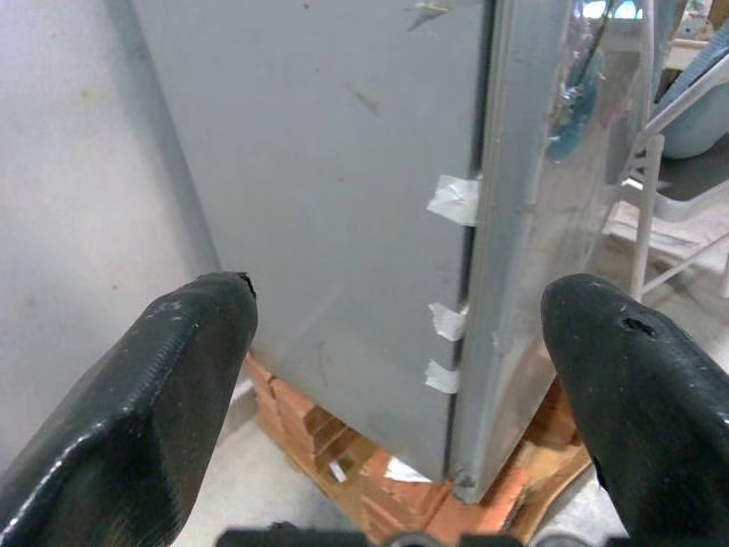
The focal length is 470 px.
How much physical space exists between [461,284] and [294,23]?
0.258 m

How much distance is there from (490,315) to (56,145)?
20.61 inches

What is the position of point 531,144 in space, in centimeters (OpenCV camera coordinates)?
(10.8, -8.8, 30.5)

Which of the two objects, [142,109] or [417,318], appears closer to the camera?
[417,318]

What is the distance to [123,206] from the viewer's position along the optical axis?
619 millimetres

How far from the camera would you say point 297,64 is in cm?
39.2

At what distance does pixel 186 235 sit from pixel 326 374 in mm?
300

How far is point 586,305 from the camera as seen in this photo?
0.088m

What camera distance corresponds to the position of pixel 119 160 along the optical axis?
590 mm

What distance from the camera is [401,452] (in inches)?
26.08

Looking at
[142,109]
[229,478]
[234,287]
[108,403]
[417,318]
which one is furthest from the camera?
[229,478]

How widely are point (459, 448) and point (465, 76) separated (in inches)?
17.31

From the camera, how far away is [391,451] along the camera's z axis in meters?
0.684

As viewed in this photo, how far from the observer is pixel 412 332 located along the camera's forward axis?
1.578 feet

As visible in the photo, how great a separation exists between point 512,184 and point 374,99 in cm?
12.4

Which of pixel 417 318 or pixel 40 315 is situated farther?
pixel 40 315

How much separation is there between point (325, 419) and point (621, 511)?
756 mm

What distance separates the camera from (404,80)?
328 mm

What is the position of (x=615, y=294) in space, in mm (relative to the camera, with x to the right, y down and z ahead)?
(46, 3, 86)

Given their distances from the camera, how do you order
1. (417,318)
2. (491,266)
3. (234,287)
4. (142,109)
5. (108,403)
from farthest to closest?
1. (142,109)
2. (417,318)
3. (491,266)
4. (234,287)
5. (108,403)

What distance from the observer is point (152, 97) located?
0.584 metres

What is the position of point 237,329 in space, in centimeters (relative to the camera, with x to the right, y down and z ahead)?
(-2.6, 1.1, 9.2)

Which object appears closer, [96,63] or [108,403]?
[108,403]
